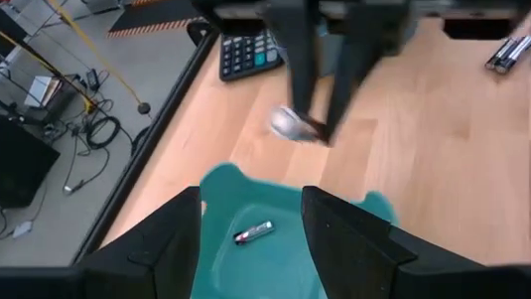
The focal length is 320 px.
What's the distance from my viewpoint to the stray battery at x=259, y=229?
15.0 in.
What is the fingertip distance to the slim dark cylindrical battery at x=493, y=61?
Looks like 16.1 in.
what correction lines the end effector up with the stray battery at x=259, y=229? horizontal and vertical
I'd say 1.1 in right and 6.5 in down.
